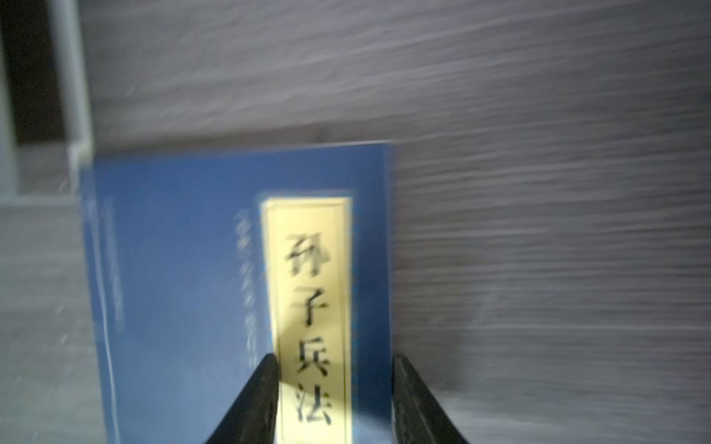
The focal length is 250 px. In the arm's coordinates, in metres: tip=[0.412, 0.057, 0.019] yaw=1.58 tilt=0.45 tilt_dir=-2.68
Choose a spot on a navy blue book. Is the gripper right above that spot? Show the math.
Navy blue book: at (238, 261)
Going straight down, the gripper lands at: (337, 367)
Offset right in the image ≈ -0.037 m
Offset up in the image ≈ 0.037 m
Image right, in the arm's axes = (cos(yaw), sin(yaw)) = (cos(1.58), sin(1.58)) = (-0.009, 1.000)
Image up, in the arm's axes = (-sin(yaw), cos(yaw)) = (-1.000, -0.009)
Move = offset right × image right + offset up × image up = -0.037 × (-0.009, 1.000) + 0.037 × (-1.000, -0.009) = (-0.037, -0.037) m
Target = tip + move = (0.412, 0.057) + (-0.037, -0.037) = (0.375, 0.020) m
Length of the move = √((-0.037)² + (-0.037)²) = 0.052 m
Lined up (within 0.02 m)? 0.052 ≥ 0.02, so no
